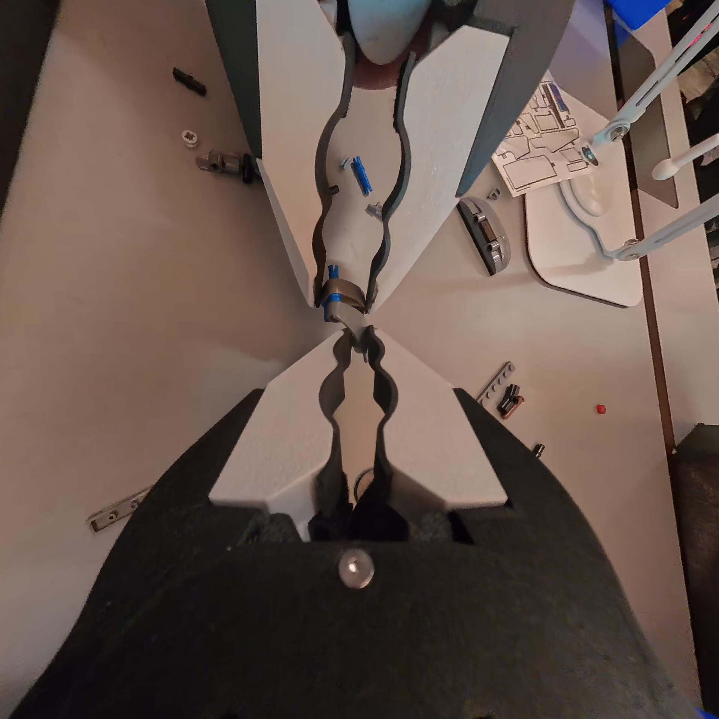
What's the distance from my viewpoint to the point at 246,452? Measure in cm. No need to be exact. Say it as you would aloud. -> Seven centimetres.
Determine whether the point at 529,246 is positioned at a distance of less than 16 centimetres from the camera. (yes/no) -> No.
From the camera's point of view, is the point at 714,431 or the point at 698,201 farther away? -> The point at 698,201.
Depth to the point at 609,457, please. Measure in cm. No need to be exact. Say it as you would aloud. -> Twenty-seven centimetres.
